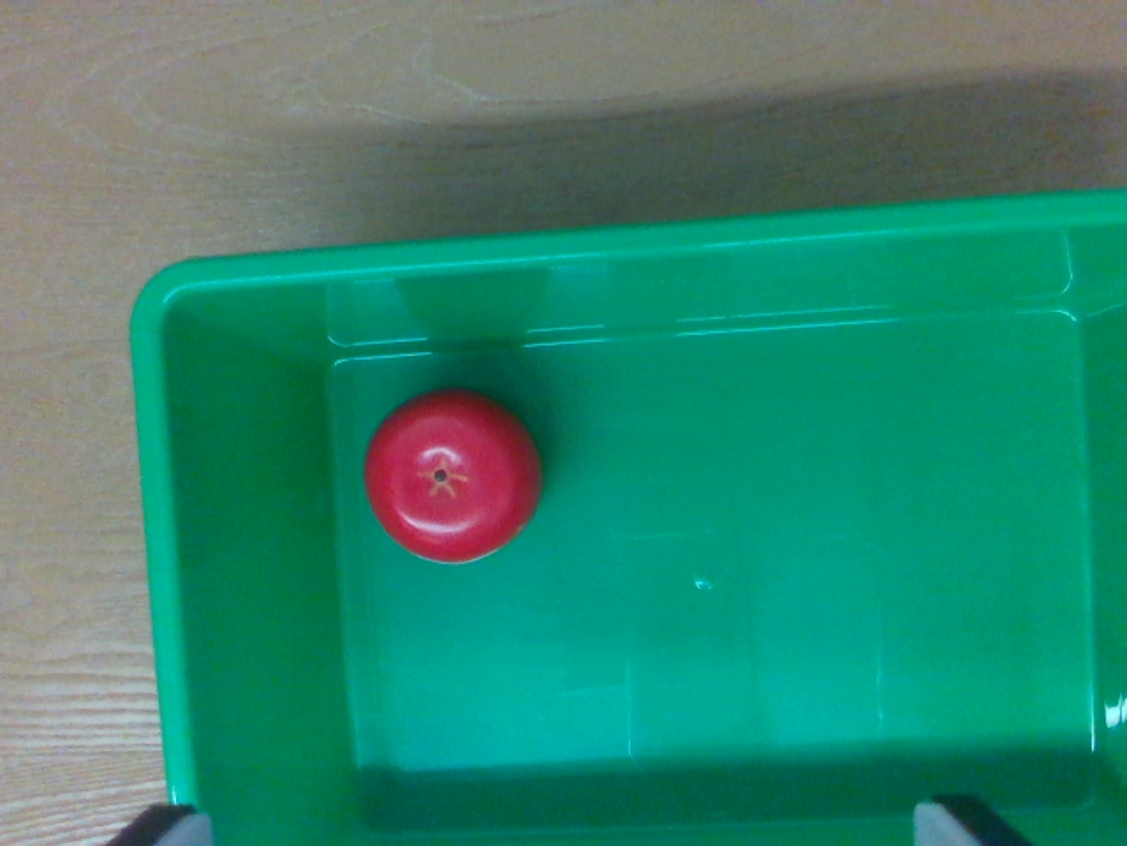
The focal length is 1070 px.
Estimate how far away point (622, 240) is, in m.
0.369
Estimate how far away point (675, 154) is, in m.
0.493
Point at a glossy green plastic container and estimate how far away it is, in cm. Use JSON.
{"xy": [807, 594], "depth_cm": 49.5}
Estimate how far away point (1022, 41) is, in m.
0.480
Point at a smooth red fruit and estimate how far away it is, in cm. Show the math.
Position in the image: (451, 466)
Opposite edges: (375, 514), (529, 437)
Apparent size = √((529 - 375)² + (514 - 437)²) = 172 px
Physical size ≈ 7.1 cm
Depth = focal length · physical size / apparent size = 1070 · 7.1 / 172 = 44.2 cm
